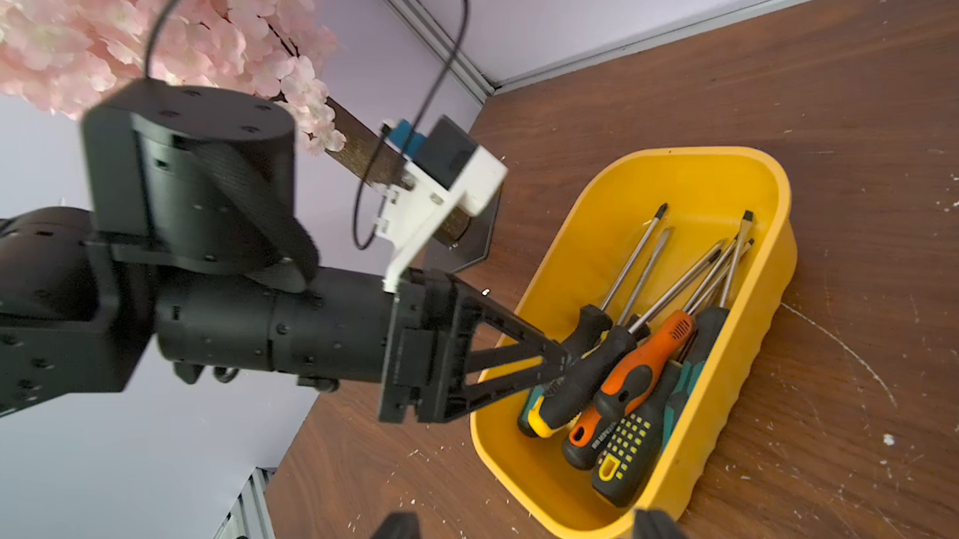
How distant is the yellow storage box at (708, 182) from the gripper fingertips?

Approx. 299 millimetres

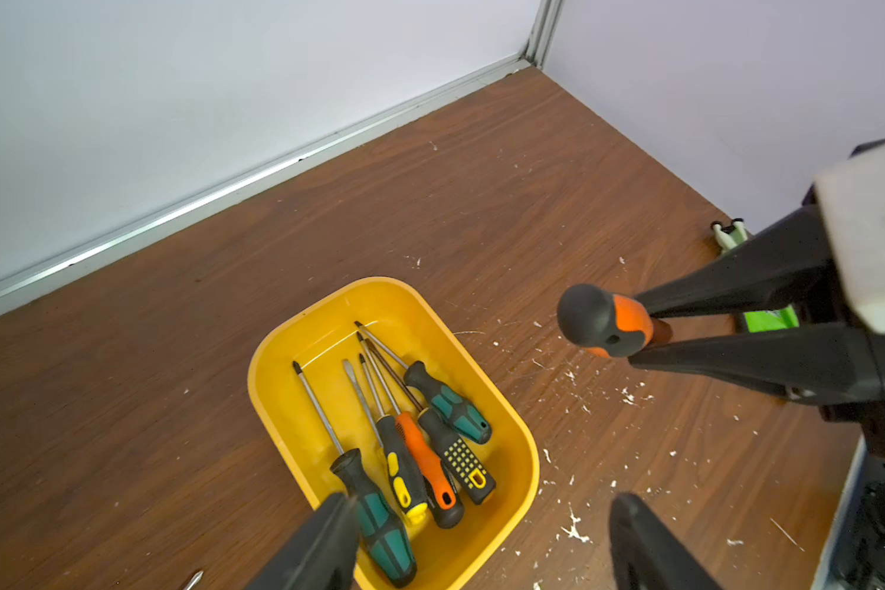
How distant is the orange-and-black screwdriver at (605, 322) from the gripper fingertips?

Approx. 74 millimetres

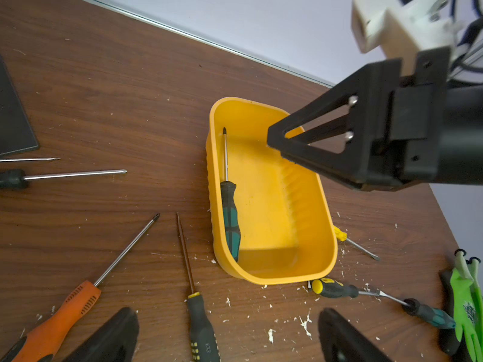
How distant is the green-handled screwdriver at (228, 186) from the gripper fingertips?

Approx. 200 millimetres

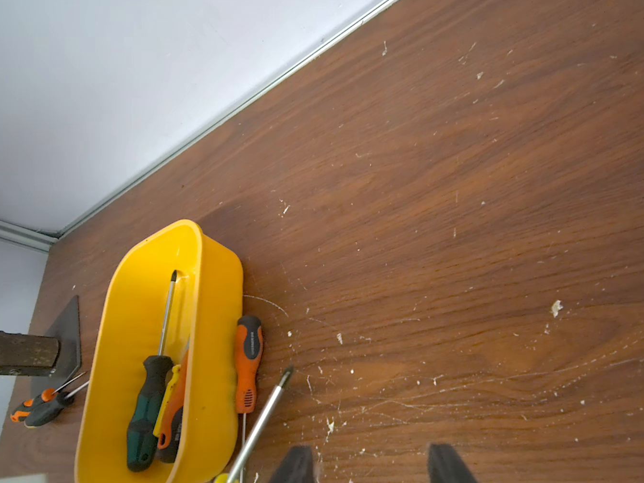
How distant is the orange-collared screwdriver at (250, 342) from the gripper fingertips?

Approx. 240 millimetres

